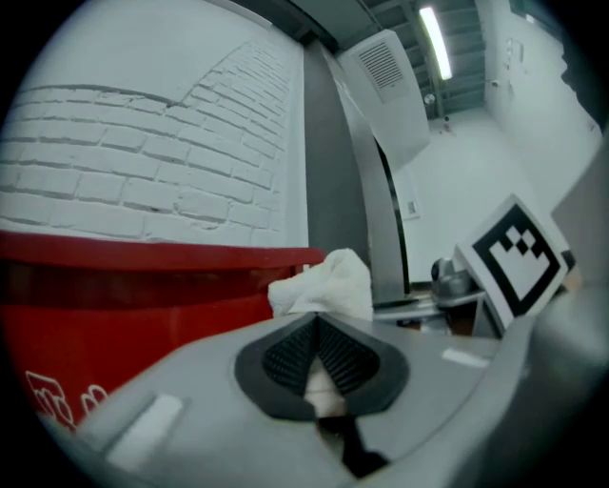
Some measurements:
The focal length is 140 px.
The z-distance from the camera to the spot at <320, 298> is 109mm.
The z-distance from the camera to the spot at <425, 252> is 1843mm.
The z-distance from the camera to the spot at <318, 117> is 490mm.
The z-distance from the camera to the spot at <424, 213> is 1878mm.
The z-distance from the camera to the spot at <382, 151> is 2310mm.
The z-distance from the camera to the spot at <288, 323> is 89mm.
